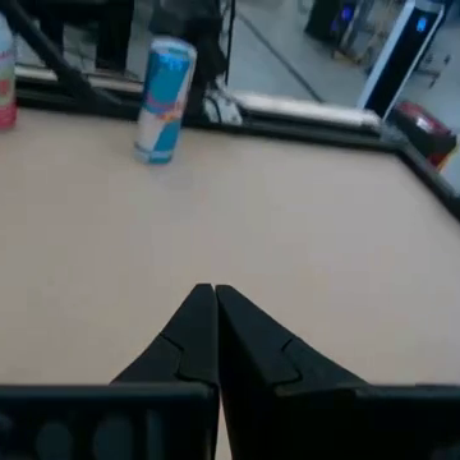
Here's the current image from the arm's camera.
Question: The slim blue can less wide than 1 inch?
Answer: No

Question: how big is the slim blue can lengthwise
In inches, please.
Answer: 5.7

